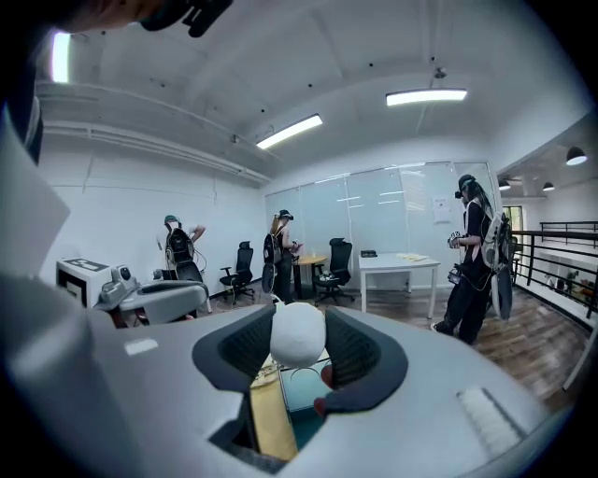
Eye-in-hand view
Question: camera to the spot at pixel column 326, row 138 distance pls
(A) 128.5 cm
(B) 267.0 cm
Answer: (B)

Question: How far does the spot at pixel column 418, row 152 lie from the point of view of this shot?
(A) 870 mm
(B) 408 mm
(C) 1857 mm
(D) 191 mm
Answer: (C)

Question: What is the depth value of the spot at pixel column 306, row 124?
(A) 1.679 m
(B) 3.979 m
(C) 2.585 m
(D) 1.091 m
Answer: (A)

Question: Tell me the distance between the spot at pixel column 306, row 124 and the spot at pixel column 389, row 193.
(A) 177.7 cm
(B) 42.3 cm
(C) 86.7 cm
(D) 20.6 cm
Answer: (A)

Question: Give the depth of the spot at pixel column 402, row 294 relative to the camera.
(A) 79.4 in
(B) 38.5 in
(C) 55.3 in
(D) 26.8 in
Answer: (A)

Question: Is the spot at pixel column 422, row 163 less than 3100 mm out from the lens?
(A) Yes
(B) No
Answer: (A)

